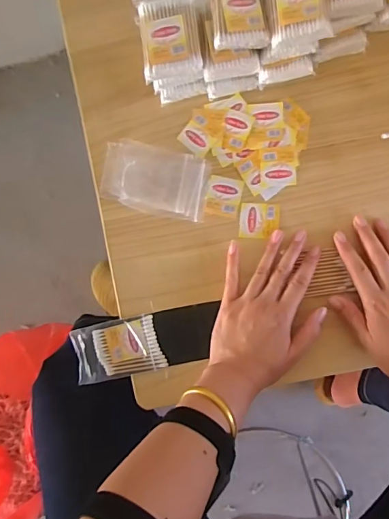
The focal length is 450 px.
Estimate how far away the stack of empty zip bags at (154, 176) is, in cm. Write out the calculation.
Opposite edges: (102, 168), (205, 192)
Actual span ≈ 11.9 cm
Span in pixels = √((205 - 102)² + (192 - 168)²) = 106 px
Distance = focal length × actual span / span in pixels = 450 × 11.9 / 106 = 50.5 cm
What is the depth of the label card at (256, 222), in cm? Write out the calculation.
Opposite edges: (238, 220), (279, 220)
Actual span ≈ 4.6 cm
Span in pixels = 279 - 238 = 41 px
Distance = focal length × actual span / span in pixels = 450 × 4.6 / 41 = 50.5 cm
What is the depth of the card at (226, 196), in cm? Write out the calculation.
Opposite edges: (226, 176), (220, 217)
Actual span ≈ 4.6 cm
Span in pixels = √((226 - 220)² + (217 - 176)²) = 41 px
Distance = focal length × actual span / span in pixels = 450 × 4.6 / 41 = 50.5 cm
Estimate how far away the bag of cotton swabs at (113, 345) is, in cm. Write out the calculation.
Opposite edges: (77, 356), (157, 339)
Actual span ≈ 9.5 cm
Span in pixels = √((157 - 77)² + (356 - 339)²) = 82 px
Distance = focal length × actual span / span in pixels = 450 × 9.5 / 82 = 52.1 cm
